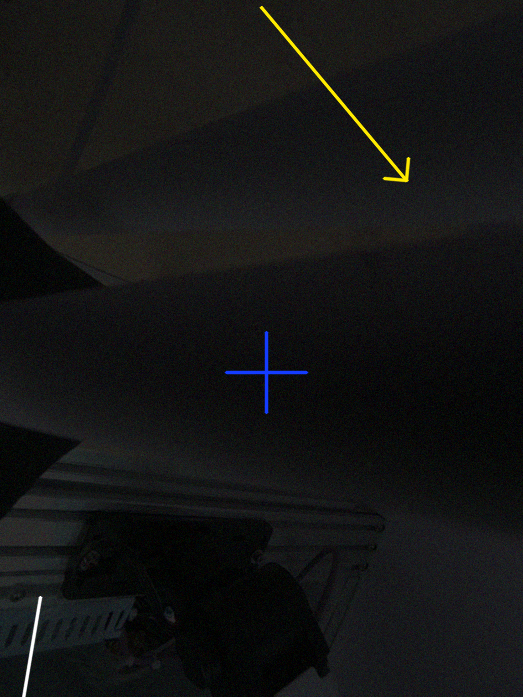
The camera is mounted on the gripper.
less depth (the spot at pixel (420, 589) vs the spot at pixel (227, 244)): The spot at pixel (227, 244).
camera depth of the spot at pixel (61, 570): 32.4 cm.
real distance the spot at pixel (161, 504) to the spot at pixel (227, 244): 22.6 cm.
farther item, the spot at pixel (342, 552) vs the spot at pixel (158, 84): The spot at pixel (342, 552).
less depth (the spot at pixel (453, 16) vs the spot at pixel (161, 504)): The spot at pixel (161, 504).
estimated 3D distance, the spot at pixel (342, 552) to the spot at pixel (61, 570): 36.3 cm.
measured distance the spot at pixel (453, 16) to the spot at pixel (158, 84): 33.9 cm.
